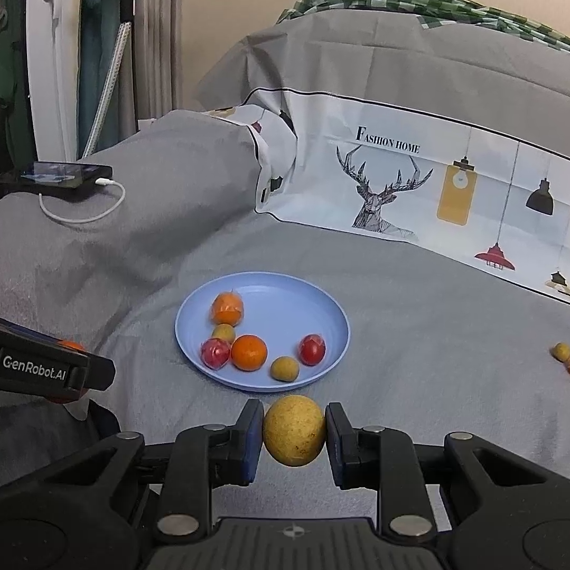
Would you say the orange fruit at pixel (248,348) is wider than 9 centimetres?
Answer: No.
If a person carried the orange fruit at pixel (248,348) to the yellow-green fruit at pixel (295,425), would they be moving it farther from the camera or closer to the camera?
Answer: closer
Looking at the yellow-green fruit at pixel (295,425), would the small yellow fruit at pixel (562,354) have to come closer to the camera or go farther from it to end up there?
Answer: closer
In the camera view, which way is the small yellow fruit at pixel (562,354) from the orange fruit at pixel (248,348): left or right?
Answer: right
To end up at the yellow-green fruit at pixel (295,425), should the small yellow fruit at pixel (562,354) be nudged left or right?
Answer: left
